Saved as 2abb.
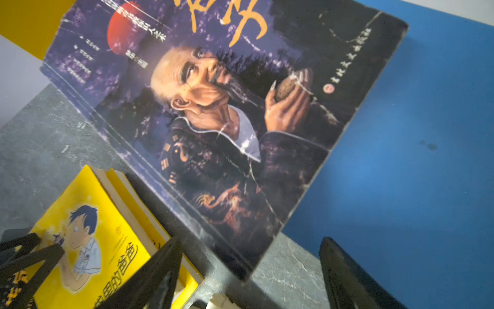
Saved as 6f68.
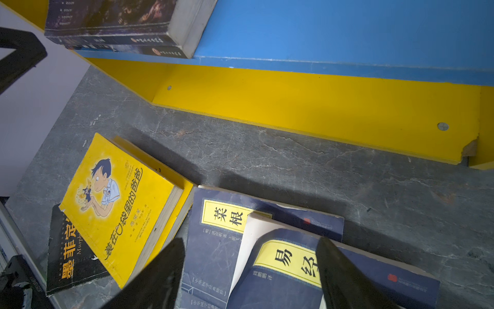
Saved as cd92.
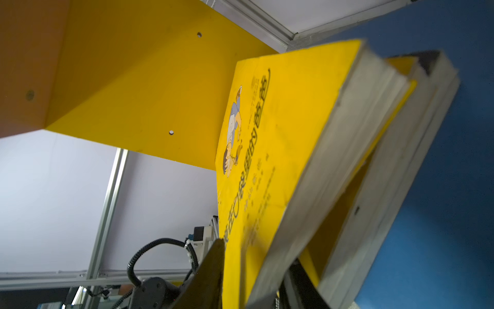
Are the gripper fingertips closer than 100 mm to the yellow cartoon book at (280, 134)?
yes
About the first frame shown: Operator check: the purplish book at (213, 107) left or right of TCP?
Left, as far as I can tell.
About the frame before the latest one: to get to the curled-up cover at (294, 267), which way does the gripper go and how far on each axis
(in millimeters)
About 48 mm right, 97 mm down and 48 mm forward.
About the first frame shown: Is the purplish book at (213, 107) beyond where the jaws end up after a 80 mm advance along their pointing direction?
no
